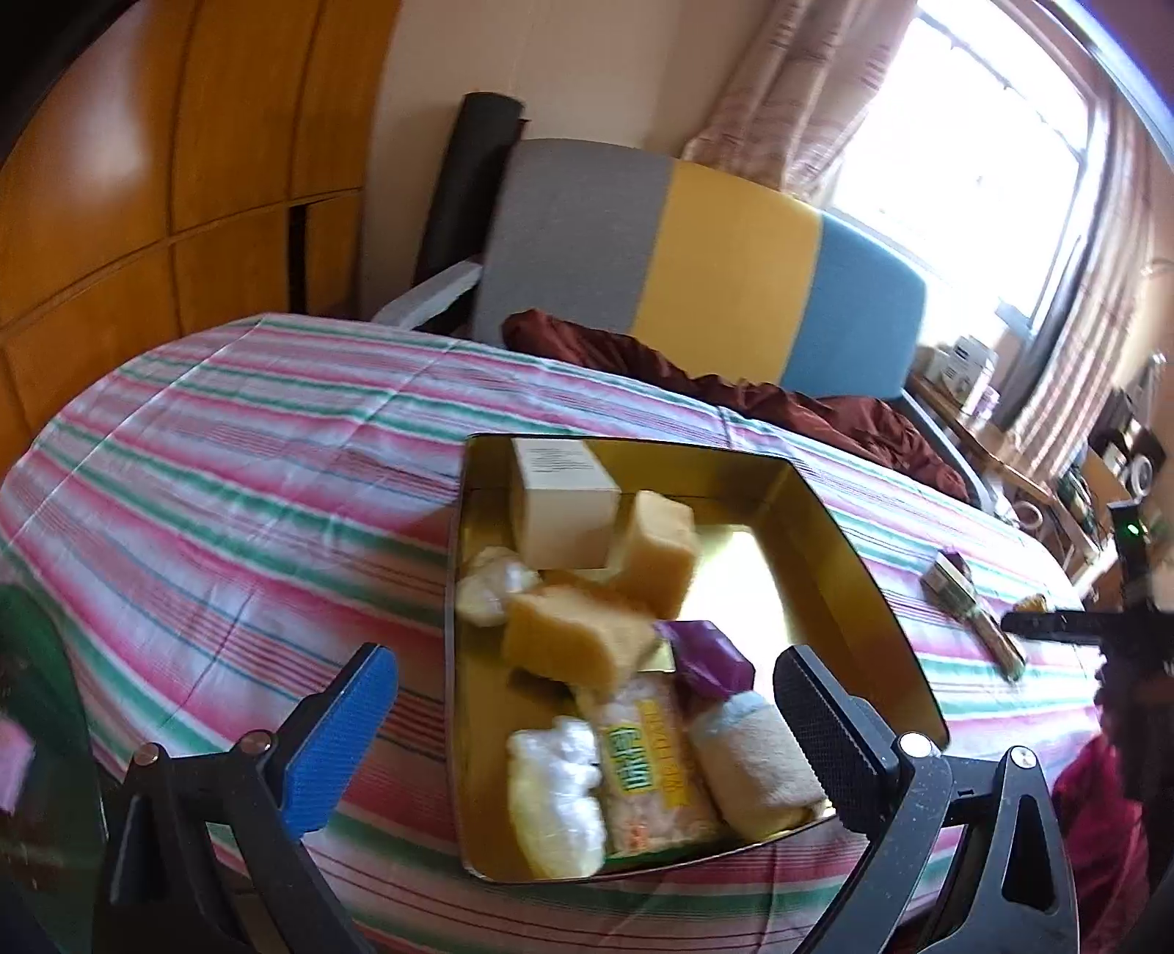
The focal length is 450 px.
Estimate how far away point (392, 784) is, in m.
0.175
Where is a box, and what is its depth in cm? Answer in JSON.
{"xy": [564, 498], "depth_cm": 24.1}
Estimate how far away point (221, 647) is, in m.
0.195
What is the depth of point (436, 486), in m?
0.338
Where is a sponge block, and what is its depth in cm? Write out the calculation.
Position in the image: (569, 634)
Opposite edges: (509, 616), (646, 654)
Size in the image = √((646 − 509)² + (654 − 616)²) = 142 px
Actual size ≈ 7.0 cm
Depth = focal length × actual size / size in the image = 450 × 7.0 / 142 = 22.2 cm
